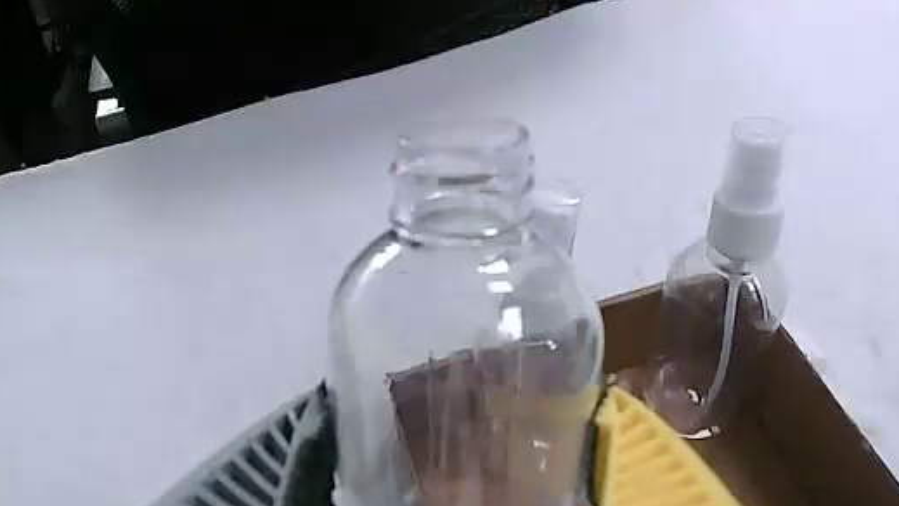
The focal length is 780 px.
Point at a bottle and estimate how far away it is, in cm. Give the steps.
Location: (724, 297)
Opposite edges: (676, 257), (785, 298)
Span in pixels = √((785 − 676)² + (298 − 257)²) = 116 px
Physical span ≈ 4.2 cm
Depth = focal length × physical span / span in pixels = 780 × 4.2 / 116 = 28.2 cm
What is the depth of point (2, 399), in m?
0.388
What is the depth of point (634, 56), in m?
0.486
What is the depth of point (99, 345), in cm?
40.1
